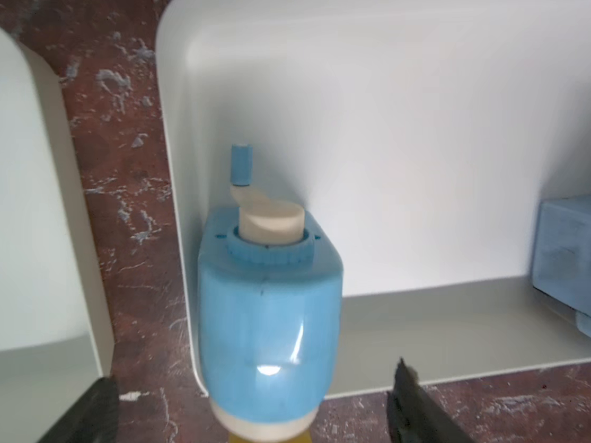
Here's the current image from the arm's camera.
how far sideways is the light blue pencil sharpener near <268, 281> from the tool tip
right by 0.6 centimetres

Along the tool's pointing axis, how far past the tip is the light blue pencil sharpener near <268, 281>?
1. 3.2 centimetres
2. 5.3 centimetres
1. 3.2 centimetres

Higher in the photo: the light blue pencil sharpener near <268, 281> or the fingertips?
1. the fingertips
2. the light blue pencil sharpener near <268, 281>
2. the light blue pencil sharpener near <268, 281>

